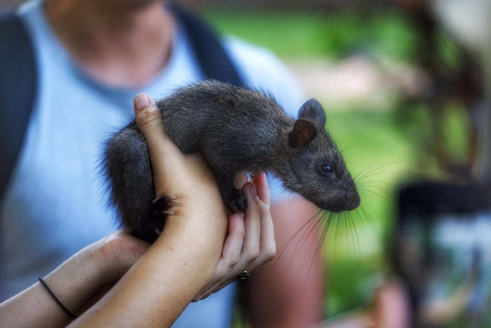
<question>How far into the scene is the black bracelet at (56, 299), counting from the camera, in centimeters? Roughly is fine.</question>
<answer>78 cm</answer>
